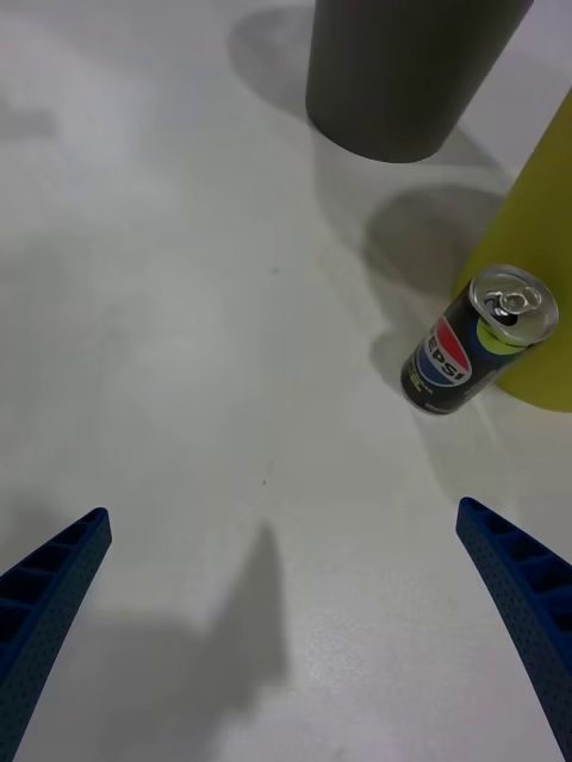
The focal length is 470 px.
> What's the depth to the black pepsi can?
~253 mm
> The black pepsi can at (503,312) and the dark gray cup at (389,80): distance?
~255 mm
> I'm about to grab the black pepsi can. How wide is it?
~49 mm
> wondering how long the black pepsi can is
~111 mm
